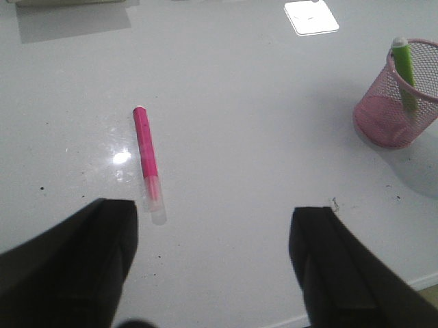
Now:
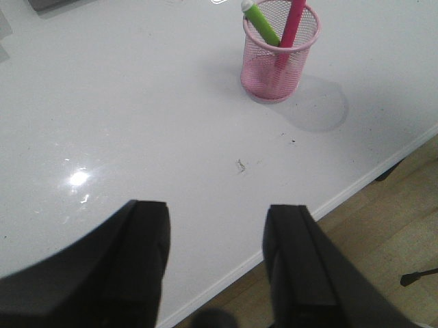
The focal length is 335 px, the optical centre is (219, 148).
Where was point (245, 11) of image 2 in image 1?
[394, 48]
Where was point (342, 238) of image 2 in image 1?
hidden
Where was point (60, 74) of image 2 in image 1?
[174, 56]
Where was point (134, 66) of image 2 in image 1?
[246, 69]
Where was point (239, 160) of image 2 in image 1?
[334, 199]
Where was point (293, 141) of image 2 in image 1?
[398, 197]
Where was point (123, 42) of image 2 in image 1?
[241, 43]
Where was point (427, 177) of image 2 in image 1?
out of view
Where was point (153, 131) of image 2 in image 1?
[250, 139]
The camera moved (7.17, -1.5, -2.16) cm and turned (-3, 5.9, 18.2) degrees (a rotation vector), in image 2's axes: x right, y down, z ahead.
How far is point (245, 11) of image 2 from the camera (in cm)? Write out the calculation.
Same point in image 1: (394, 48)
Lens distortion: small
With the camera's turn undone = (394, 48) rotated by (3, -5.9, -18.2) degrees = (315, -10)
Parallax in x = 315 − 245 = 70 px
Pixels from centre = 315 − 219 = 96 px
Depth = (focal length × move right − pixels from centre × move ahead) ÷ parallax = (335 × 7.17 − 96 × (-2.16)) ÷ 70 = (2401.95 − (-207.36)) ÷ 70 = 2609.31 ÷ 70 = 37.3 cm
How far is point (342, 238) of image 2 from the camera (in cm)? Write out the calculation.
Same point in image 1: hidden, so can't triangulate
Depth by eye ≈ 113.1 cm
